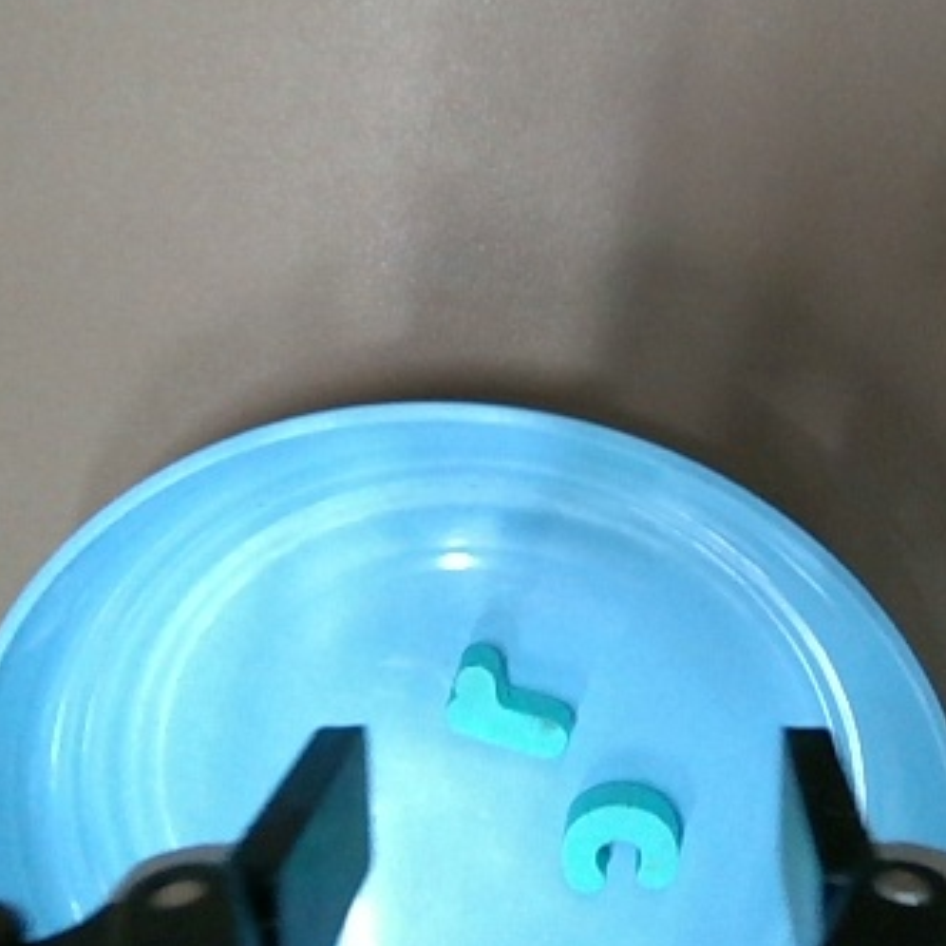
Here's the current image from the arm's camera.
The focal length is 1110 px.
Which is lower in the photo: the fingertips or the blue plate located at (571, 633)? The fingertips.
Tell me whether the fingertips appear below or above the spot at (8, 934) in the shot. Above.
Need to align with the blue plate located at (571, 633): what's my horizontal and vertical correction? Left: 0.003 m, up: 0.004 m.
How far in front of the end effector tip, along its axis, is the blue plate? 0.052 m.
